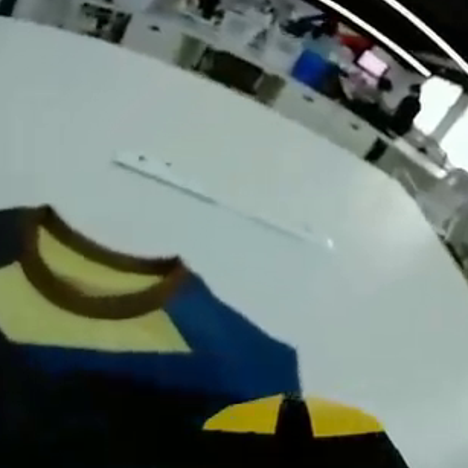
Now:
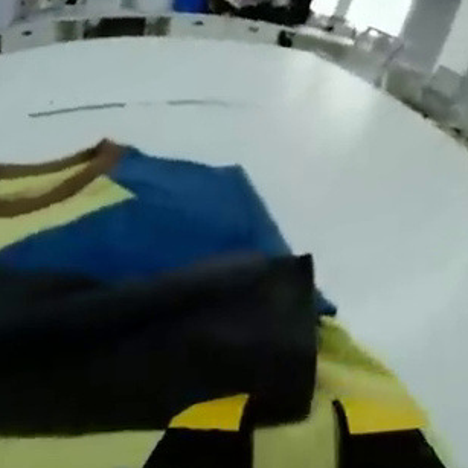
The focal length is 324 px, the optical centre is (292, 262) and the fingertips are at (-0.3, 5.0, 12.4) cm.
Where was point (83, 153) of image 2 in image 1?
[153, 262]
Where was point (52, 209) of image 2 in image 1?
[102, 324]
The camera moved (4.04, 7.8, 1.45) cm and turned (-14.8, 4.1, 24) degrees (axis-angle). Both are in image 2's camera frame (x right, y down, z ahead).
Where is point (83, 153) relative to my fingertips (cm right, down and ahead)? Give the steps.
In image 1: (153, 262)
Lens distortion: too large to triangulate
Estimated depth ≈ 21.3 cm
Right of the camera ≈ -17.0 cm
Down from the camera ≈ -8.9 cm
Offset = (right, down, depth) - fingertips = (-17.0, -8.9, 21.3) - (-0.3, 5.0, 12.4) = (-16.7, -13.9, 8.9) cm
Between the fingers? no
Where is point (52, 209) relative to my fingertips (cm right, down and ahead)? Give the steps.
In image 1: (102, 324)
Lens distortion: too large to triangulate
Estimated depth ≈ 16.9 cm
Right of the camera ≈ -15.8 cm
Down from the camera ≈ -3.5 cm
Offset = (right, down, depth) - fingertips = (-15.8, -3.5, 16.9) - (-0.3, 5.0, 12.4) = (-15.5, -8.5, 4.5) cm
Between the fingers? no
